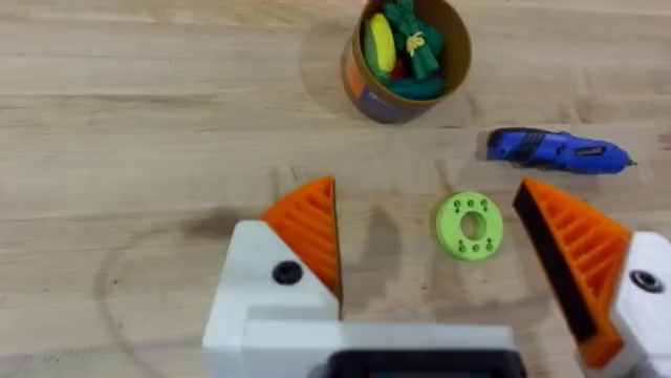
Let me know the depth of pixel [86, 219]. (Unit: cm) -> About 30 cm
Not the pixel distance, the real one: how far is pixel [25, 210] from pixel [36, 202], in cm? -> About 1 cm
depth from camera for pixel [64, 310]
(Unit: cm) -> About 29 cm
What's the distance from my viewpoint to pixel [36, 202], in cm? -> About 30 cm
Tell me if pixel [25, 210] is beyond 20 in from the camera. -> No
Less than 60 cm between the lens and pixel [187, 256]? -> Yes
